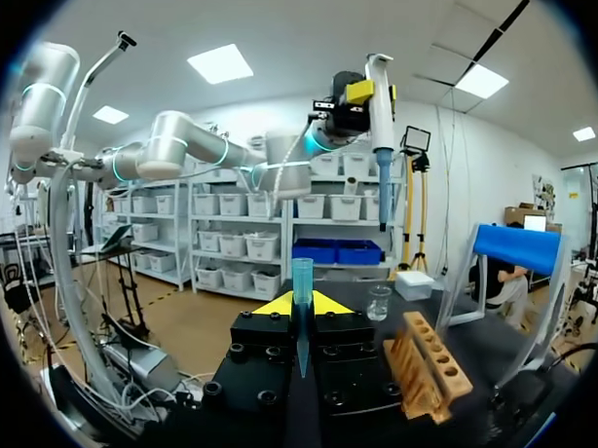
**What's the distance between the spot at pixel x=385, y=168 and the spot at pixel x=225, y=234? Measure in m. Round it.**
2.1

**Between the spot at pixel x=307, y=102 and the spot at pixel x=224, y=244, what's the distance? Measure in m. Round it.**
2.1

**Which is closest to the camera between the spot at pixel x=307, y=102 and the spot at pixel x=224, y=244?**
spot at pixel x=224, y=244

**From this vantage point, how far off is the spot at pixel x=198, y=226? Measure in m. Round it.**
2.7

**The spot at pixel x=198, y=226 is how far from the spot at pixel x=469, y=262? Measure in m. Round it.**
2.9

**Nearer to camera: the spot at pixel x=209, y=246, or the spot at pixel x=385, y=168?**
spot at pixel x=385, y=168

